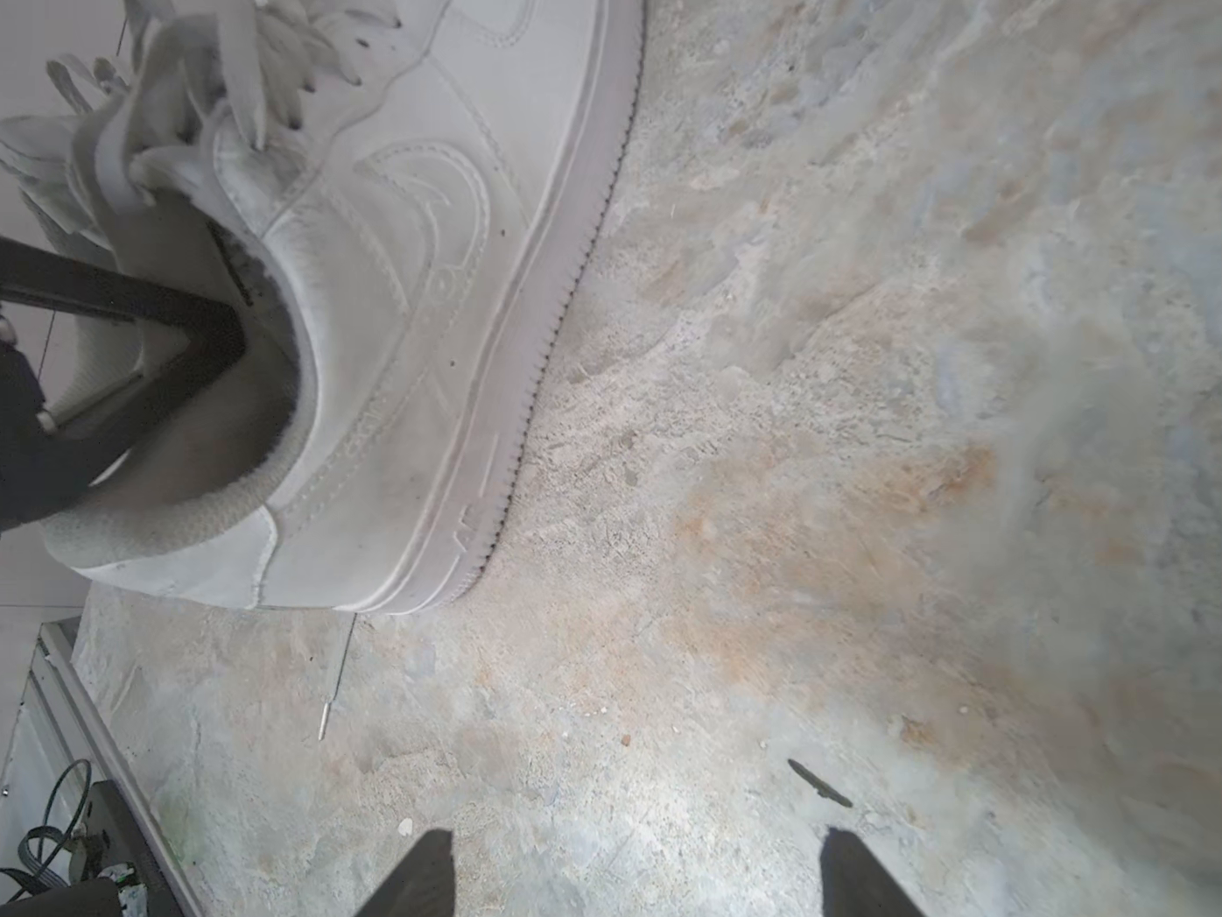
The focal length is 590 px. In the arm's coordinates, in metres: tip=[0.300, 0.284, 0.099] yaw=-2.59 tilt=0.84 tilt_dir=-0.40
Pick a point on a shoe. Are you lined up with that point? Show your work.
Shoe: pixel (342, 158)
Where the gripper would land if it went straight down: (800, 769)
Error right in the picture ≈ -0.092 m
Error up in the picture ≈ 0.155 m
Picture right, in the arm's axes = (cos(yaw), sin(yaw)) = (cos(-2.59), sin(-2.59)) = (-0.852, -0.524)
Picture up, in the arm's axes = (-sin(yaw), cos(yaw)) = (0.524, -0.852)
Move = error right × picture right + error up × picture up = -0.092 × (-0.852, -0.524) + 0.155 × (0.524, -0.852) = (0.160, -0.084) m
Goal = tip + move = (0.300, 0.284) + (0.160, -0.084) = (0.460, 0.200) m
Distance to move = √(0.160² + (-0.084)²) = 0.181 m
Lined up (within 0.02 m)? 0.181 ≥ 0.02, so no
